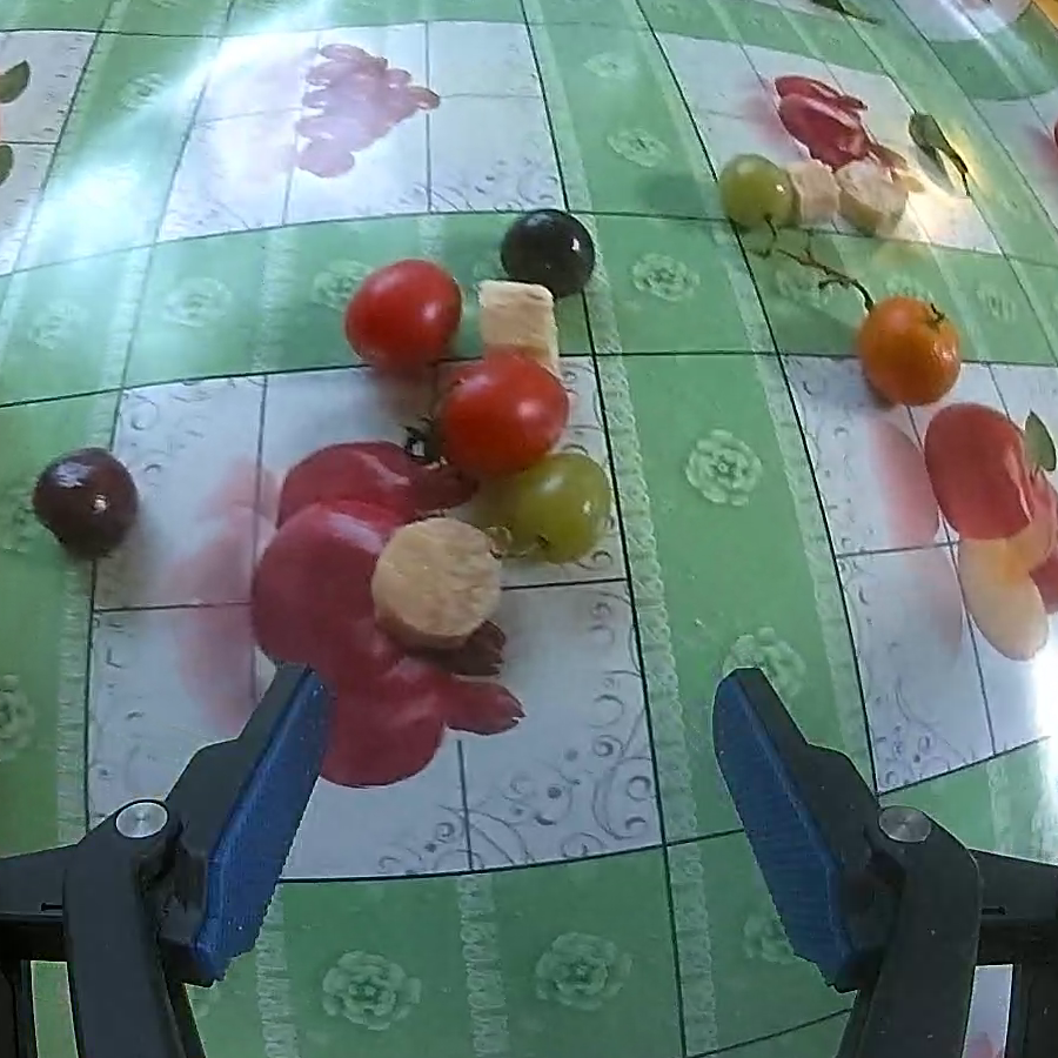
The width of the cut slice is 3.0 centimetres.
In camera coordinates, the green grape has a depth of 17.1 centimetres.
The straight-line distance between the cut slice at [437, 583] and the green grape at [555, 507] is 3.3 centimetres.
